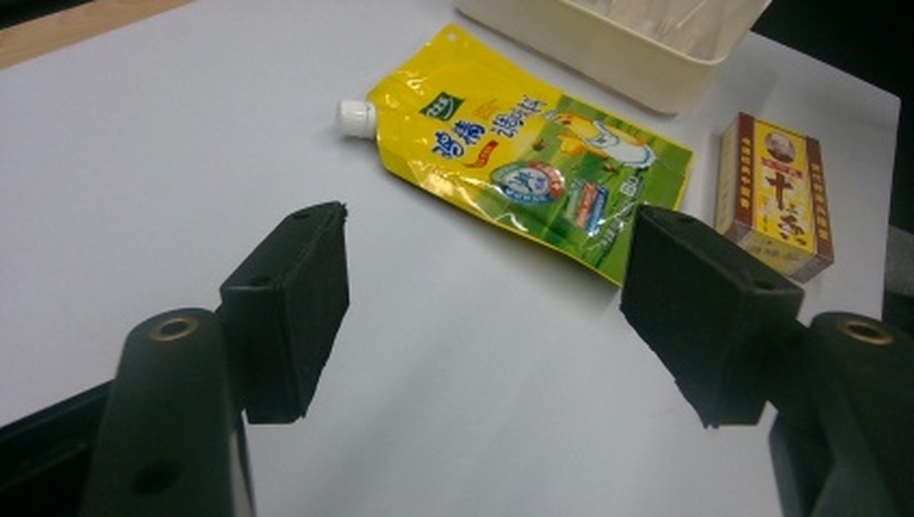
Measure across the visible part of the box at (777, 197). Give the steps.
True span ≈ 6.7 cm
Opposite edges: (718, 197), (826, 197)
Span in pixels = 826 − 718 = 108 px
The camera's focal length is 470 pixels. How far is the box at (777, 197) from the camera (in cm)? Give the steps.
Depth = focal length × true span / span in pixels = 470 × 6.7 / 108 = 29.2 cm
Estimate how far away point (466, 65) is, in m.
0.334
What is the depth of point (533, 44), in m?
0.368
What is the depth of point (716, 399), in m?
0.081
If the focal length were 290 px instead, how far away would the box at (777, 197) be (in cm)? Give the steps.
Depth = focal length × true span / span in pixels = 290 × 6.7 / 108 = 18.0 cm
